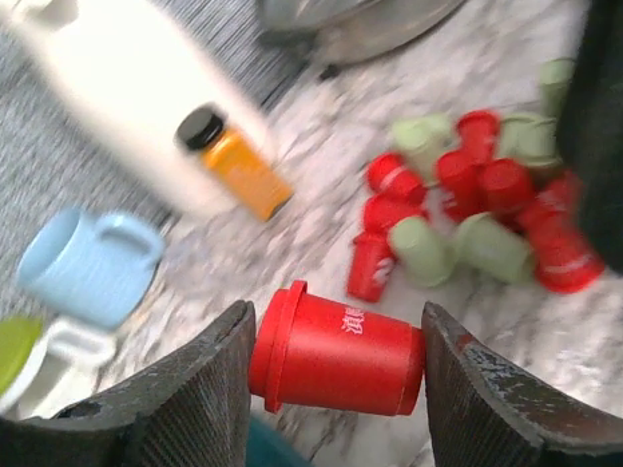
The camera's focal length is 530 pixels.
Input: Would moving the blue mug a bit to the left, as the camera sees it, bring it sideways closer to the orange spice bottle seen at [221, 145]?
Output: no
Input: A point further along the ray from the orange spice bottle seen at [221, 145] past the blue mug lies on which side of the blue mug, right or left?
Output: left
